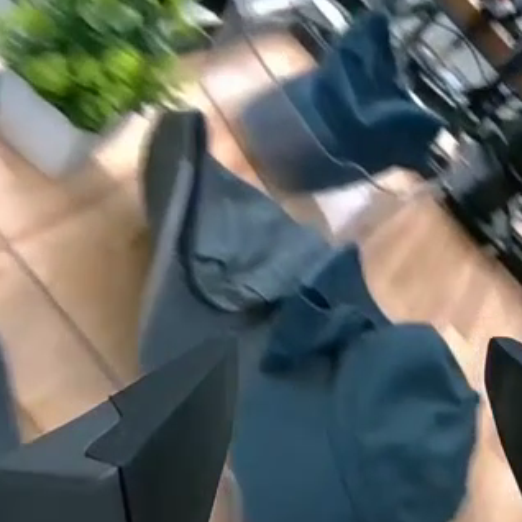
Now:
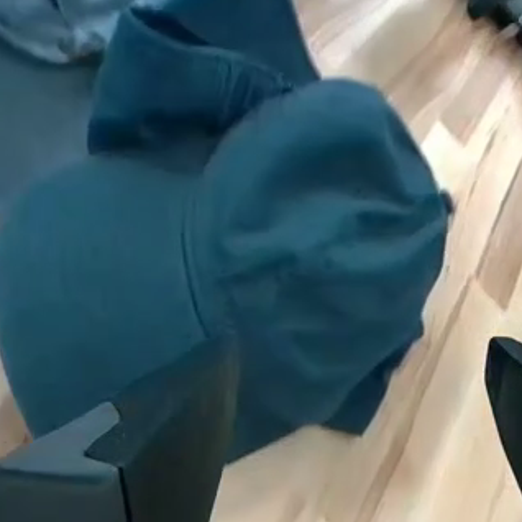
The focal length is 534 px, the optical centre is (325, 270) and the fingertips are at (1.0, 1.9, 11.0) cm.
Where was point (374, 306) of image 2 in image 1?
[443, 477]
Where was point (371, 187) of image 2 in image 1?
[436, 394]
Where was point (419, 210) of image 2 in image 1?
[465, 407]
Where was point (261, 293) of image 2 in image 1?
[383, 473]
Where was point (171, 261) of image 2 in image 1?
[324, 451]
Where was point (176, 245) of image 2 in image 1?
[325, 439]
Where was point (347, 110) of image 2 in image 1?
[420, 346]
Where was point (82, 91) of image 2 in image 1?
[245, 326]
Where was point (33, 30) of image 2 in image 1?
[215, 286]
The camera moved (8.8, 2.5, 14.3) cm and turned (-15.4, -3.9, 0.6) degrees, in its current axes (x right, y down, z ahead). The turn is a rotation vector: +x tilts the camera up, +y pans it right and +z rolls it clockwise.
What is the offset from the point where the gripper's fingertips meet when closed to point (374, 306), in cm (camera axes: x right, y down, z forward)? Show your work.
Match in image 1: (443, 477)
Lens distortion: small
Without the rotation = (443, 477) rotated by (15.4, 3.9, -0.6) degrees = (474, 325)
Disparity in x = 474 - 374 = 100 px
Pixels from centre = 474 - 325 = 149 px
Depth = (focal length * move right - pixels from centre * move ahead) / disparity = (534 * 8.8 - 149 * 14.3) / 100 = (4699.2 - 2130.7) / 100 = 2568.5 / 100 = 25.7 cm
Right of the camera = (x - centre x) * depth / focal length = (374 - 325) * 25.7 / 534 = 2.4 cm
Down from the camera = (y - centre y) * depth / focal length = (306 - 270) * 25.7 / 534 = 1.7 cm
Offset = (right, down, depth) - fingertips = (2.4, 1.7, 25.7) - (1.0, 1.9, 11.0) = (1.4, -0.2, 14.7) cm
Between the fingers? no
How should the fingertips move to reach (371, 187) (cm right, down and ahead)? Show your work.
Match in image 1: (436, 394)
Lens distortion: small
Without the rotation = (436, 394) rotated by (15.4, 3.9, -0.6) degrees = (472, 248)
Disparity in x = 472 - 371 = 101 px
Pixels from centre = 472 - 325 = 147 px
Depth = (focal length * move right - pixels from centre * move ahead) / disparity = (534 * 8.8 - 147 * 14.3) / 101 = (4699.2 - 2102.1) / 101 = 2597.1 / 101 = 25.7 cm
Right of the camera = (x - centre x) * depth / focal length = (371 - 325) * 25.7 / 534 = 2.2 cm
Down from the camera = (y - centre y) * depth / focal length = (187 - 270) * 25.7 / 534 = -4.0 cm
Offset = (right, down, depth) - fingertips = (2.2, -4.0, 25.7) - (1.0, 1.9, 11.0) = (1.2, -5.9, 14.7) cm
Between the fingers? no
